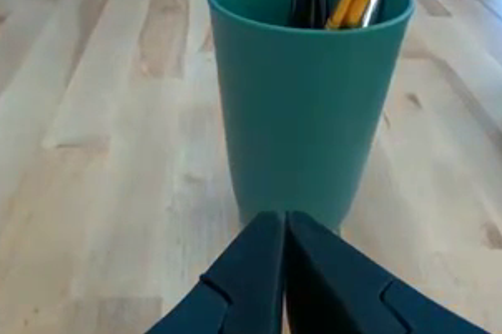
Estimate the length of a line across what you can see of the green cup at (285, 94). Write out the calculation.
Actual size ≈ 7.0 cm
Edge pixels: (219, 90), (383, 102)
Size in pixels = √((383 − 219)² + (102 − 90)²) = 164 px
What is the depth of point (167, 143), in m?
0.348
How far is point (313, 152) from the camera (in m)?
0.229
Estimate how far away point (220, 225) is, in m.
0.287
